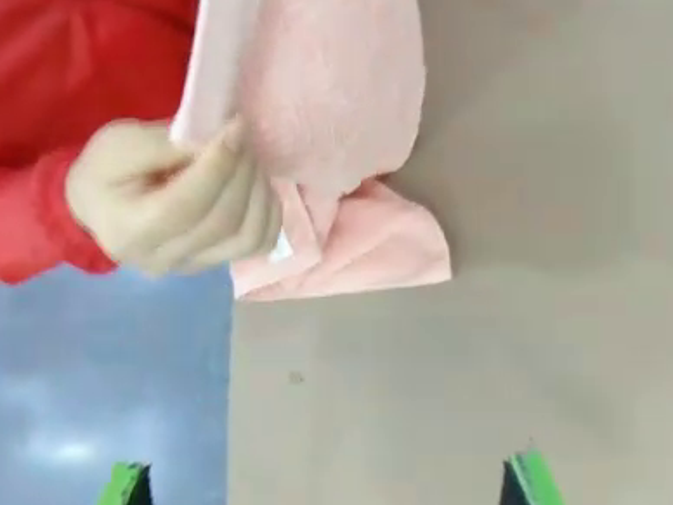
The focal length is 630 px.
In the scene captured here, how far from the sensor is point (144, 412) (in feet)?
7.075

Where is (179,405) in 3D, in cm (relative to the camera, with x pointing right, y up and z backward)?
(-53.7, -51.6, -205.7)

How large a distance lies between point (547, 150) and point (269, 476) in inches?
19.15

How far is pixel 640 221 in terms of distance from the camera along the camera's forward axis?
0.518 meters

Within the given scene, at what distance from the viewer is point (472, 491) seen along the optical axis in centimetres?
58.6

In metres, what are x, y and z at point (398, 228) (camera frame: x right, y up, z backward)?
(0.064, 0.026, -0.652)

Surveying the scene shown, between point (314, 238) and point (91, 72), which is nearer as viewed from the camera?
point (91, 72)

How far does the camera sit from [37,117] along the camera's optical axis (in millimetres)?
571

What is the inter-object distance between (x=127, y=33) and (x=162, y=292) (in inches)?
62.49

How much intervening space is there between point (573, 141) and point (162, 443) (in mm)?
1926

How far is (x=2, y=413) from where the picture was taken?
2.782m

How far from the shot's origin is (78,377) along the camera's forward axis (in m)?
2.403

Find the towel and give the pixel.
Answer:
[318, 65]

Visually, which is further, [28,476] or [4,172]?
[28,476]

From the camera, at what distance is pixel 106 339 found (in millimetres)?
2298

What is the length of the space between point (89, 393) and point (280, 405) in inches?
75.39

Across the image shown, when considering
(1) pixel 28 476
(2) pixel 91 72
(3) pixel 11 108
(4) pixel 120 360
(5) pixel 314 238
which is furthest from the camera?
(1) pixel 28 476

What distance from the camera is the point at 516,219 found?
583mm
